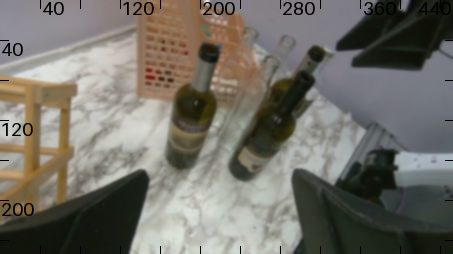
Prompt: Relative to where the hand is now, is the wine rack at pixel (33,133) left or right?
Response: left

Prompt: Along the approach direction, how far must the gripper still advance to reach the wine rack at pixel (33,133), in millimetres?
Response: 121 mm

